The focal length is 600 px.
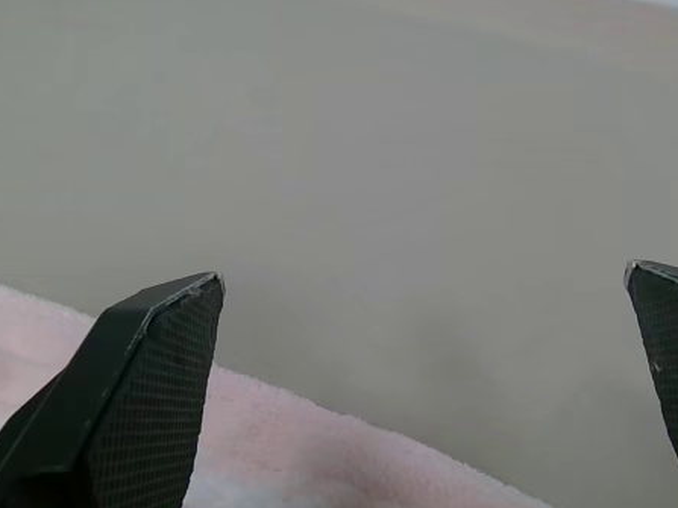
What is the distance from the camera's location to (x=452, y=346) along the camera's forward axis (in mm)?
180

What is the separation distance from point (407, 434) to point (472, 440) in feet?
0.057

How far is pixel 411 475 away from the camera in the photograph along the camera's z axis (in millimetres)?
145

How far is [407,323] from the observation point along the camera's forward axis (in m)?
0.188

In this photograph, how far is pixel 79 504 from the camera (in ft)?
0.196

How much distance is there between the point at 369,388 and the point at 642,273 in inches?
3.59

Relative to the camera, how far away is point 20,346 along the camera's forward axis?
0.579 feet

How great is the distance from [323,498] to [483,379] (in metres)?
0.057

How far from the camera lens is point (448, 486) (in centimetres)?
14.3

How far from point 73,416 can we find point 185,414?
0.079ft

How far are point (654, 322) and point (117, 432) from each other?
7.8 centimetres

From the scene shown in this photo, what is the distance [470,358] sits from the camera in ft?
0.576

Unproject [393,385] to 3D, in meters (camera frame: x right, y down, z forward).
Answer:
(0.016, 0.038, 0.170)

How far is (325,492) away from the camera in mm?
144

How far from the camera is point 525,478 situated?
14.7 centimetres

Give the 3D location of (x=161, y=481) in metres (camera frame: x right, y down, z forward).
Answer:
(-0.022, 0.028, 0.075)

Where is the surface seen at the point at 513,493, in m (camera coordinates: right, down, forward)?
(0.042, 0.057, 0.141)
